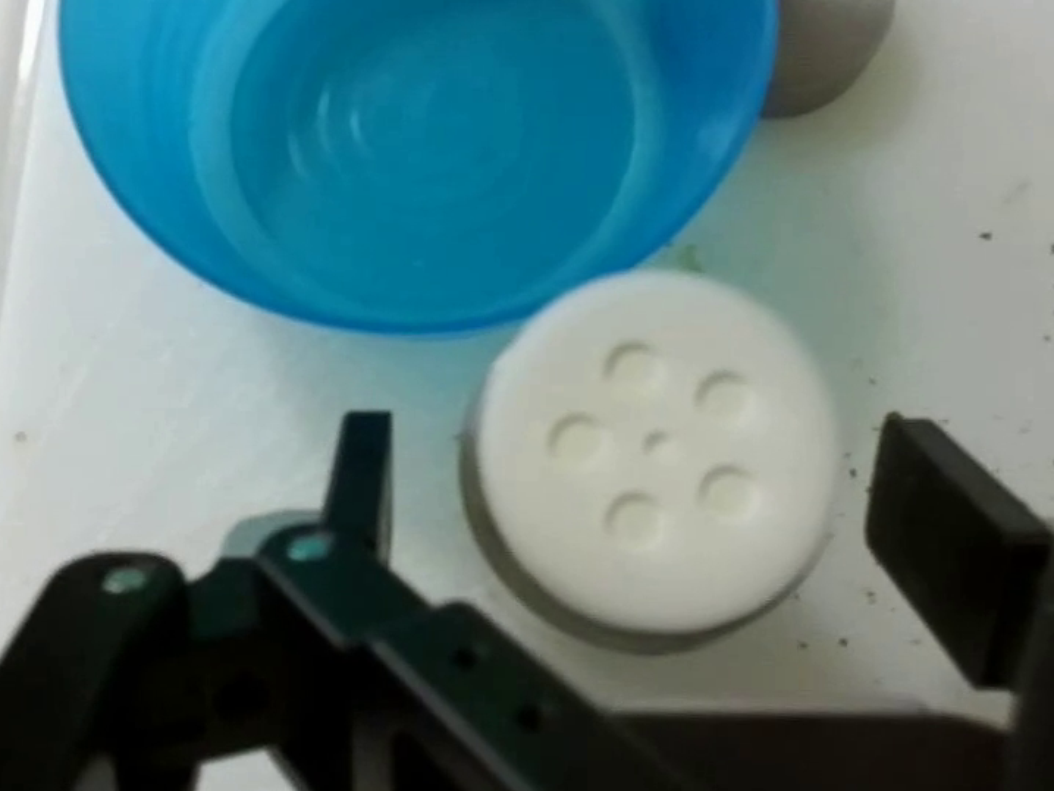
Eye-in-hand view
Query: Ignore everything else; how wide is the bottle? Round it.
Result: Somewhere near 0.04 meters.
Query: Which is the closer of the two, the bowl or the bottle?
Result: The bottle is closest.
